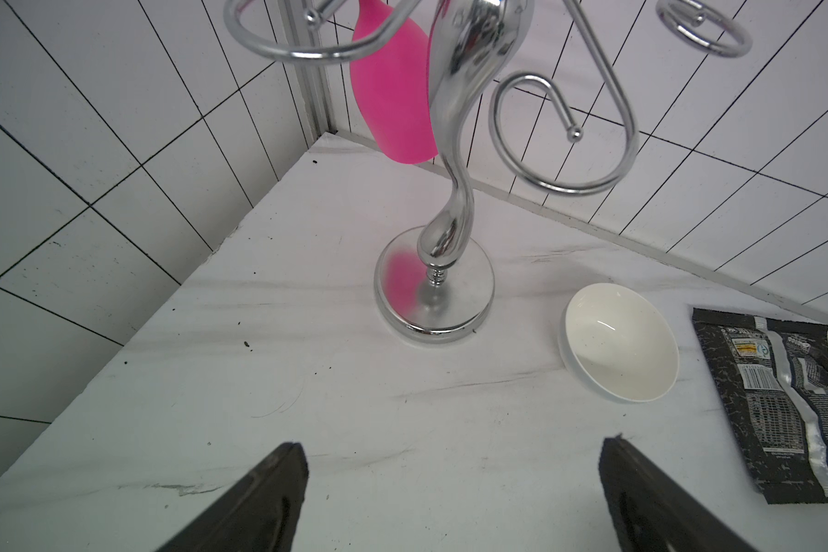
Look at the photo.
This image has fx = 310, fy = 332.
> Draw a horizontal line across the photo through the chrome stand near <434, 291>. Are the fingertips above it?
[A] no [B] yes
[A]
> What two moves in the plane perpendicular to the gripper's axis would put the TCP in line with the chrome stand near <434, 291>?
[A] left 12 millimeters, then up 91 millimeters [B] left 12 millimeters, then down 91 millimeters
[B]
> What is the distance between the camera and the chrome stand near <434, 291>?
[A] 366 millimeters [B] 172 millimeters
[A]
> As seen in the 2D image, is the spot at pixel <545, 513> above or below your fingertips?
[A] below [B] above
[A]
